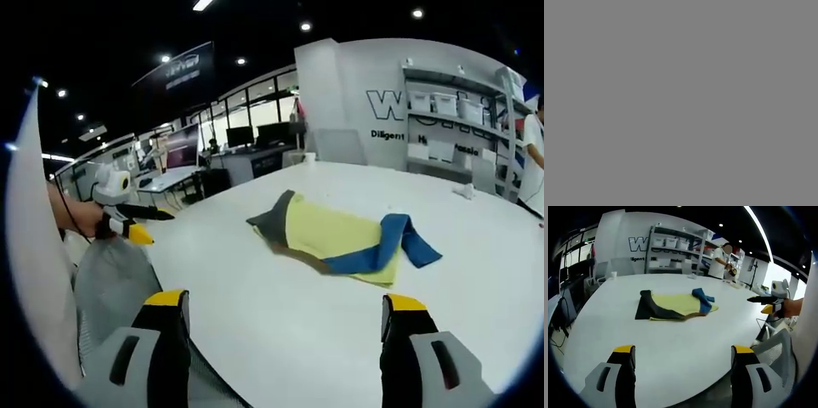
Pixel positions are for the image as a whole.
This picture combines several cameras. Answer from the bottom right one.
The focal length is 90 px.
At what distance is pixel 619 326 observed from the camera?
25.5 centimetres

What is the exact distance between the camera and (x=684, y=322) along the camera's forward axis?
34.8 centimetres

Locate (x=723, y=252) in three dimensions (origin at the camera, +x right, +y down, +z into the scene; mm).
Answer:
(794, -1107, 1445)

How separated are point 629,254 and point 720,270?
2414 millimetres

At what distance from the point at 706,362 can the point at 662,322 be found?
205mm

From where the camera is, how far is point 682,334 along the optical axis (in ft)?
0.95

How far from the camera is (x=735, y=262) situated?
3610 millimetres

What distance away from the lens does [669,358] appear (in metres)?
0.21

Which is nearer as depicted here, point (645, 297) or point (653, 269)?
point (645, 297)

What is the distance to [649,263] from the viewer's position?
1.86m

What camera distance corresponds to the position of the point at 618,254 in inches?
64.26

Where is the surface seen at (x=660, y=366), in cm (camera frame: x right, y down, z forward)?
(-5.9, 14.7, 18.0)

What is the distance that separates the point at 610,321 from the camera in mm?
258

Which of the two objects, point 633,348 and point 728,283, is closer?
point 633,348

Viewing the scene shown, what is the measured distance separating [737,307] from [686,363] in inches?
22.29

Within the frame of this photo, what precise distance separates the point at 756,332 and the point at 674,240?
2.38 meters

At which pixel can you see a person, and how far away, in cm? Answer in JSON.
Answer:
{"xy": [720, 261], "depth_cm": 140.3}

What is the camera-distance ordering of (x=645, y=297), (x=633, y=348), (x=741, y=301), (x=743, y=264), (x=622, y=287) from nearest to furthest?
(x=633, y=348)
(x=645, y=297)
(x=622, y=287)
(x=741, y=301)
(x=743, y=264)
